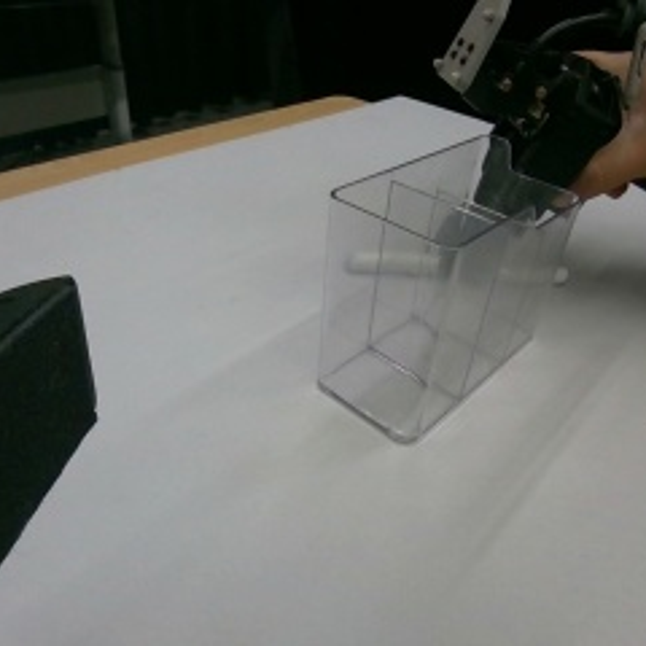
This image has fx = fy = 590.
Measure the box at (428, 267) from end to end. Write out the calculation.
Actual size ~ 15.5 cm
Endpoints: (329, 395), (510, 164)
Apparent size = sqrt((510 - 329)**2 + (395 - 164)**2) = 293 px
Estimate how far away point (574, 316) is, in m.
0.364
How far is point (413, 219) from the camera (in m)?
0.268
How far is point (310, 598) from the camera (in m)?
0.203
